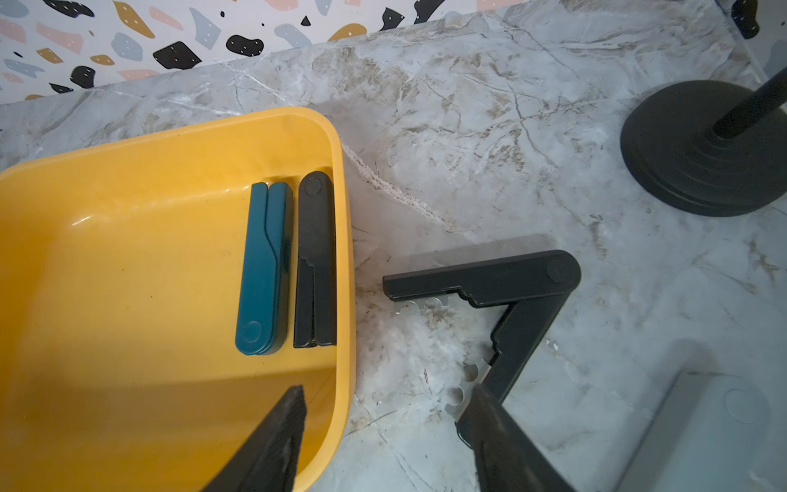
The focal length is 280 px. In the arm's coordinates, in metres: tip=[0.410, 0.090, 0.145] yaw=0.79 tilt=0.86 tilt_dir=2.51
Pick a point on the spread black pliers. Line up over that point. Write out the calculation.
Spread black pliers: at (510, 294)
Spot straight below the gripper: (417, 380)
Offset right in the picture ≈ 0.070 m
Offset up in the picture ≈ 0.054 m
Picture right, in the arm's axes = (cos(yaw), sin(yaw)) = (cos(0.79), sin(0.79)) = (0.704, 0.710)
Picture up, in the arm's axes = (-sin(yaw), cos(yaw)) = (-0.710, 0.704)
Move = offset right · picture right + offset up · picture up = 0.070 · (0.704, 0.710) + 0.054 · (-0.710, 0.704) = (0.011, 0.088) m
Goal = tip + move = (0.410, 0.090) + (0.011, 0.088) = (0.421, 0.178) m
Length of the move = √(0.011² + 0.088²) = 0.089 m
Already lined up (within 0.02 m)? 0.089 ≥ 0.02, so no
